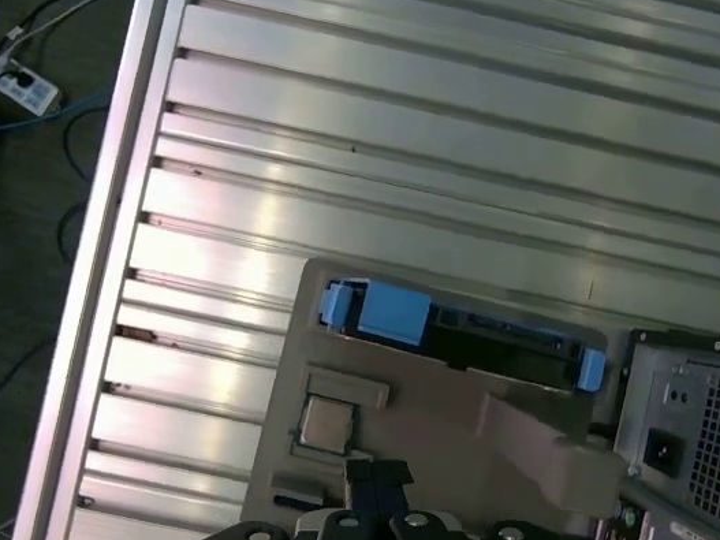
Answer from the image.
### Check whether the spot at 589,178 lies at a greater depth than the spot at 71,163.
no

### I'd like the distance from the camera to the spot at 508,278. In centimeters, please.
Looking through the camera, the spot at 508,278 is about 38.7 centimeters away.

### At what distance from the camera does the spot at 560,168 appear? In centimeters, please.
The camera is separated from the spot at 560,168 by 39.4 centimeters.

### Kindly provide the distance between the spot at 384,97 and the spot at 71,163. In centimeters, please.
The spot at 384,97 and the spot at 71,163 sit about 105.0 centimeters from each other.

